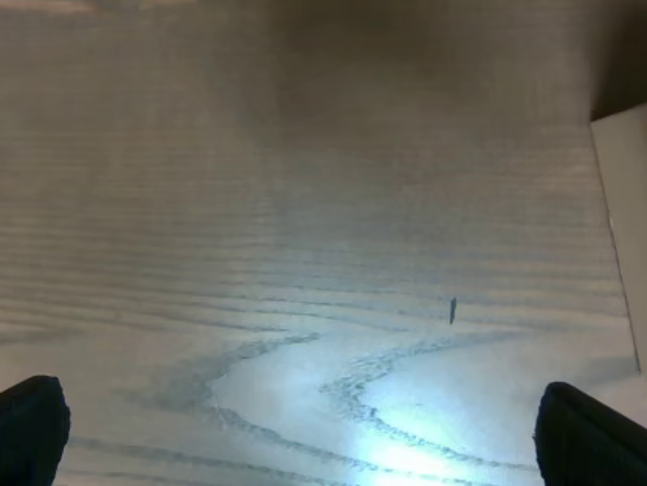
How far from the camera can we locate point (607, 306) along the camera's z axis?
0.265 metres

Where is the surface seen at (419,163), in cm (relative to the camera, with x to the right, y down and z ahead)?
(5.0, -4.1, 26.4)

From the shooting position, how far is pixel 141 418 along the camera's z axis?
28.8 cm

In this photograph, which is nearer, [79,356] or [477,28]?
[477,28]

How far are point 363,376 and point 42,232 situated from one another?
200mm

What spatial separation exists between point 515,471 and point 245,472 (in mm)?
147

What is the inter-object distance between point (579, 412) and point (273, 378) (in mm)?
212

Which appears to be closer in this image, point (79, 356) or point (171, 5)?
point (171, 5)

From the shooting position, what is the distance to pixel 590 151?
0.849 ft

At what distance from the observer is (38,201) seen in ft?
0.917

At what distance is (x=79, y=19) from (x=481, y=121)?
22.5cm

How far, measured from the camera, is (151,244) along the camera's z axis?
277 millimetres

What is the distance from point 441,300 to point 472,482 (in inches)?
3.97

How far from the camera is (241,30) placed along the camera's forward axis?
26.3 centimetres

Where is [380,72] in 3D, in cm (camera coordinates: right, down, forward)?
(2.9, -8.9, 26.1)

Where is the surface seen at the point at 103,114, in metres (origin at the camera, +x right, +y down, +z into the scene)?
(-0.123, -0.072, 0.272)

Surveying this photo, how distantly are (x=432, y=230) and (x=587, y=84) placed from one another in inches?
4.14

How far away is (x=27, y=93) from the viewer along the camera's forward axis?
27.4 cm

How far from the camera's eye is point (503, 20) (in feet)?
0.836

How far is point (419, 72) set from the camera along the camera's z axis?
0.852 feet
